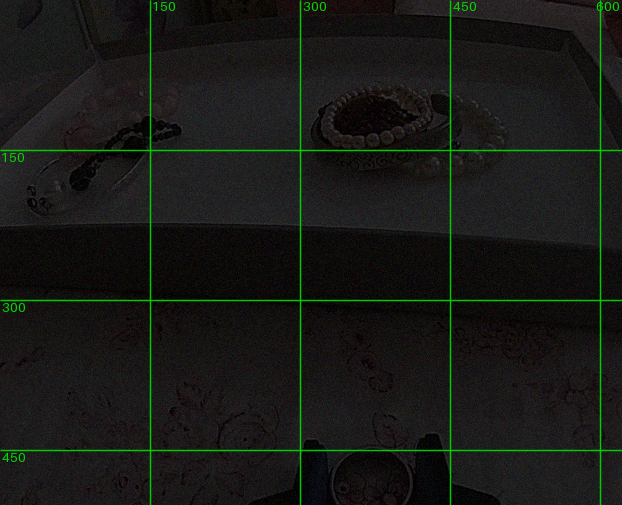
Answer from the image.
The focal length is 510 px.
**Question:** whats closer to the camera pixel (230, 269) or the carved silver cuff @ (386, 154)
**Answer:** Pixel (230, 269).

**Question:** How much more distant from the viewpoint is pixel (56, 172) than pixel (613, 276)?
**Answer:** Approx. 0.136 m.

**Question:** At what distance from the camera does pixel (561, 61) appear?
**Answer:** Approx. 0.262 m.

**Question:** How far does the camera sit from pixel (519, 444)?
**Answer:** Approx. 0.118 m.

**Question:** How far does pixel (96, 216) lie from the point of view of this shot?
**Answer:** Approx. 0.220 m.

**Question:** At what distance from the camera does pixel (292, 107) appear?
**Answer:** Approx. 0.265 m.

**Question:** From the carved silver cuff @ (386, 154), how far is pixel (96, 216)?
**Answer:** Approx. 0.130 m.

